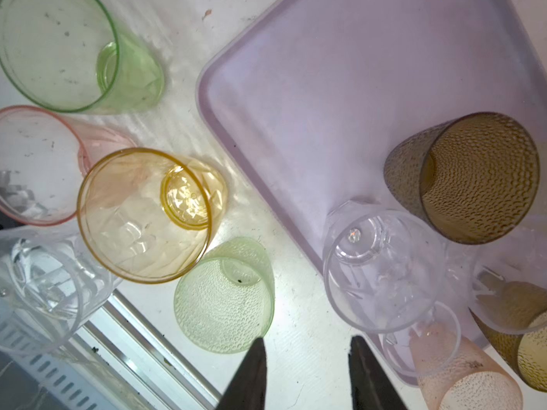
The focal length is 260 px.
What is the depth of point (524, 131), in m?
0.157
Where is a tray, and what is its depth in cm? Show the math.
Location: (377, 54)
Edge pixels: (238, 163), (514, 14)
Size in pixels = sqrt((514 - 238)^2 + (163 - 14)^2) = 314 px
Actual size ≈ 28.2 cm
Depth = focal length * actual size / size in pixels = 260 * 28.2 / 314 = 23.4 cm
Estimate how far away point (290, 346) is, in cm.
28.7
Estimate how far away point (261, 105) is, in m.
0.239
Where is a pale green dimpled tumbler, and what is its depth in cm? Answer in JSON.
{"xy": [56, 15], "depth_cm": 17.8}
